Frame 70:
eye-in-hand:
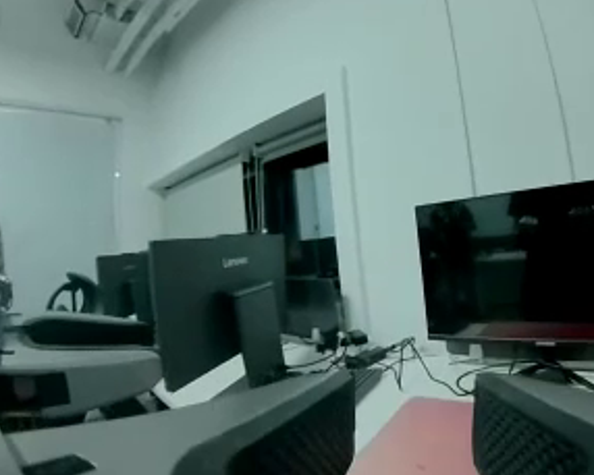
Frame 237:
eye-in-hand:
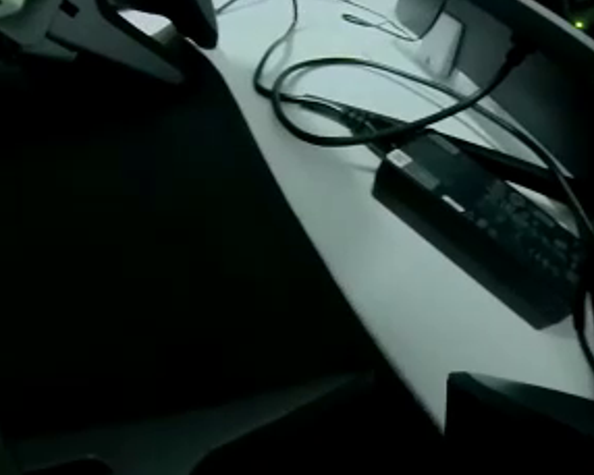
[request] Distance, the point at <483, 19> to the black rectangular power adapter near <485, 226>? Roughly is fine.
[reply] 0.21 m.
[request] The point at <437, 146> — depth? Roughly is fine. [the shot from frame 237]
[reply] 0.16 m.
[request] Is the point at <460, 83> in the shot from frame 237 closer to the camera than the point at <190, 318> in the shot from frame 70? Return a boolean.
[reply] True
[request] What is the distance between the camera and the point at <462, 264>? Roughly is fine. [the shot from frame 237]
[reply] 0.15 m.
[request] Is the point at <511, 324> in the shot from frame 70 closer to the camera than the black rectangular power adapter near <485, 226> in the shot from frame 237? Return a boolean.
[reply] False
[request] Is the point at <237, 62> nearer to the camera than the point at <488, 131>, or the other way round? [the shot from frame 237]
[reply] The point at <488, 131>.
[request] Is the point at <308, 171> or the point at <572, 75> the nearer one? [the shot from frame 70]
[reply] The point at <572, 75>.
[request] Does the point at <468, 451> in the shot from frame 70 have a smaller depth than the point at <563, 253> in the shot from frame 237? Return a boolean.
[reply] False
